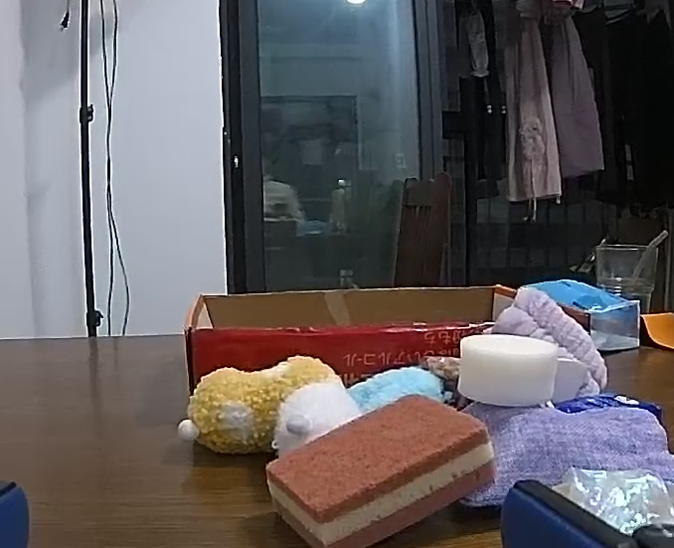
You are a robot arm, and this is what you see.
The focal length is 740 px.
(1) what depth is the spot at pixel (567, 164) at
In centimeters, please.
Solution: About 339.7 centimeters.
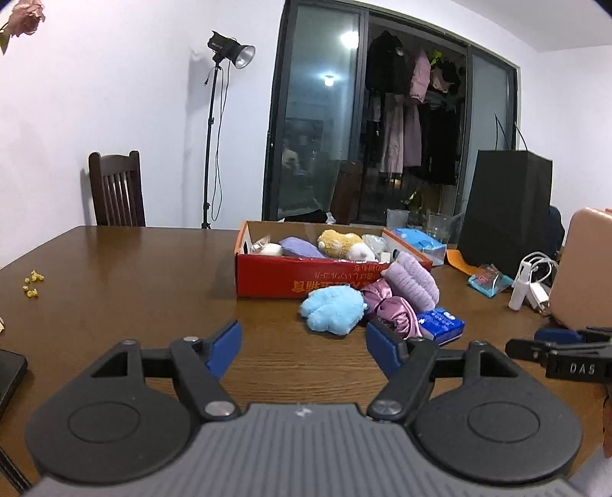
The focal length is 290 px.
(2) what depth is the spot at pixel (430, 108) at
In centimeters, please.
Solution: About 295.1 centimeters.
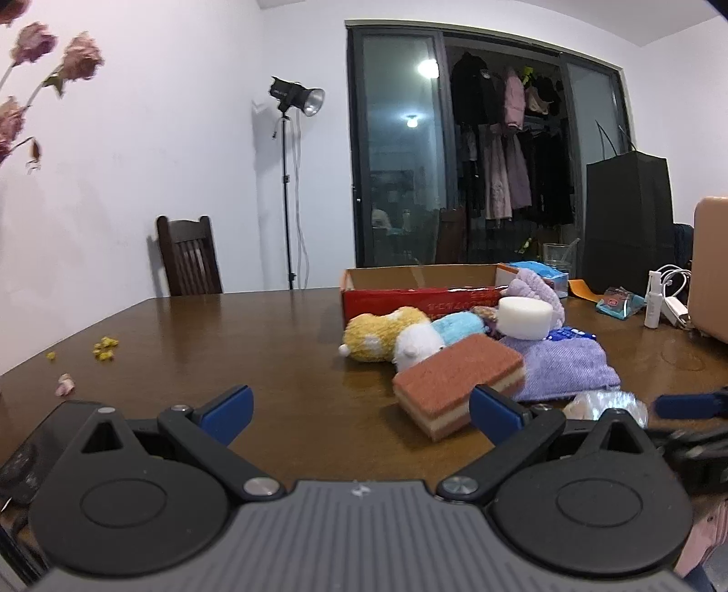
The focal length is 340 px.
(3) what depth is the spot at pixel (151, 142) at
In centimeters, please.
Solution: About 80.3 centimeters.
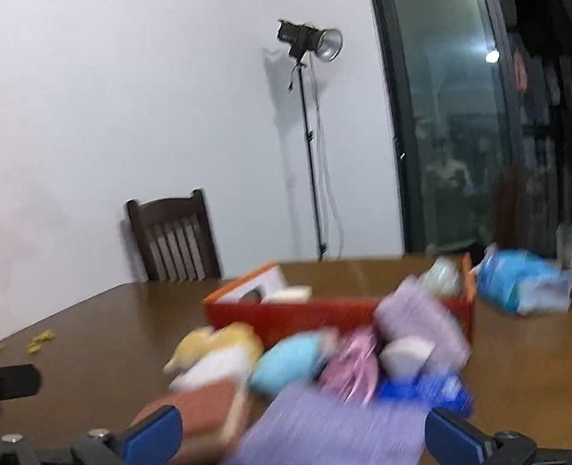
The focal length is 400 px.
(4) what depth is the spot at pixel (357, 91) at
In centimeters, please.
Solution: About 197.8 centimeters.
